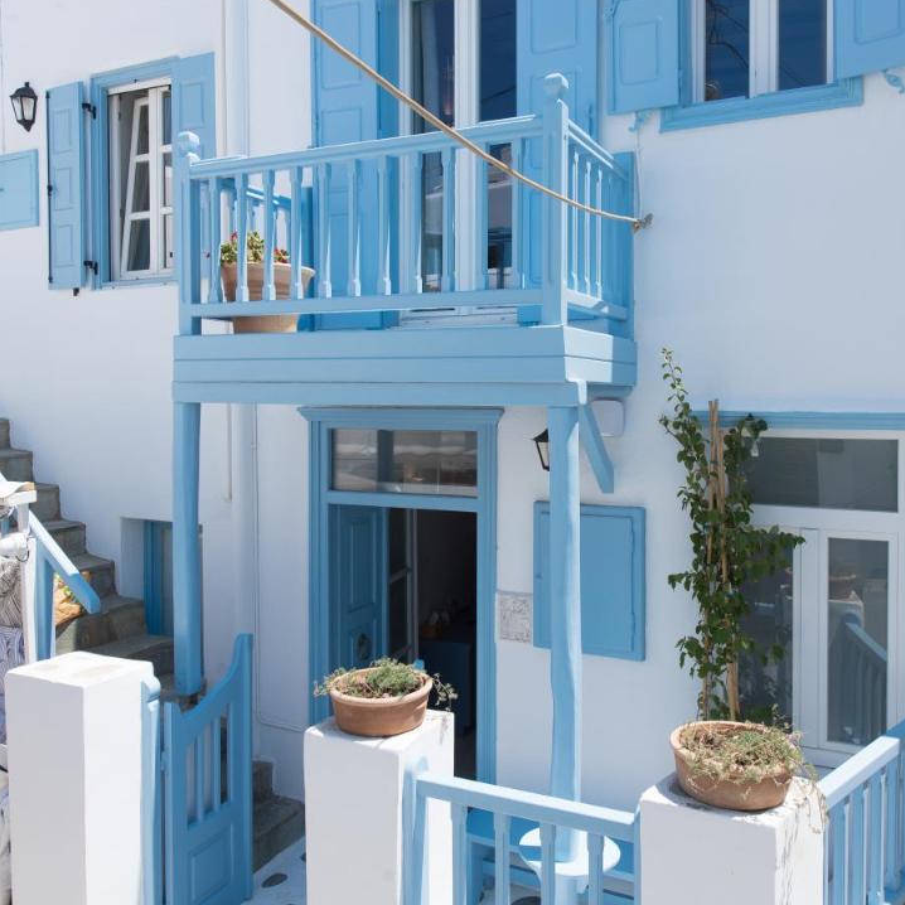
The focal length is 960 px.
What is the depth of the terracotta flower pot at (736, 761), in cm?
293.0
